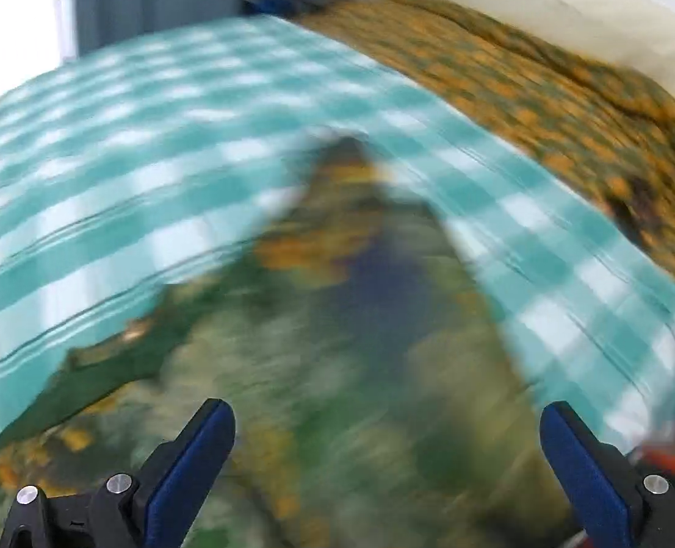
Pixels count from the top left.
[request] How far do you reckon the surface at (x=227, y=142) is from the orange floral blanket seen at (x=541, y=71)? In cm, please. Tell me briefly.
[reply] It's about 83.0 cm.
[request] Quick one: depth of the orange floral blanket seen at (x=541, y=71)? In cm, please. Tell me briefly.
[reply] It's 81.2 cm away.
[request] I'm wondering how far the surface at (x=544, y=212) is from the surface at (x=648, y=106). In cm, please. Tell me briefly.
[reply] My estimate is 54.6 cm.
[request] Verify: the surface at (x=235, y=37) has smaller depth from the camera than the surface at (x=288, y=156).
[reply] no
